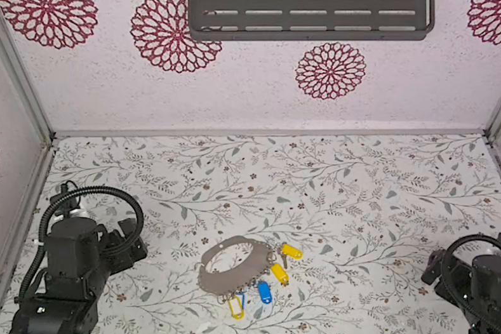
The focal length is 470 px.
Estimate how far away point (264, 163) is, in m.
1.181
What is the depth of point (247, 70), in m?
1.144
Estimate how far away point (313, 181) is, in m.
1.144
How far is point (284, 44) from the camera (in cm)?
109.3
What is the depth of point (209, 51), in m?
1.102
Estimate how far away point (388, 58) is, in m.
1.124
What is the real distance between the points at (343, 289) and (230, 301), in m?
0.232
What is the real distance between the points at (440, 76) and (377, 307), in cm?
59.5
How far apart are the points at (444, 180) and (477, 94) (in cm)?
25.2
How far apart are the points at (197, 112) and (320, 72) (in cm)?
33.3
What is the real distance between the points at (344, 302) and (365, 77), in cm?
55.1
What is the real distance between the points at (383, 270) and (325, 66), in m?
0.497
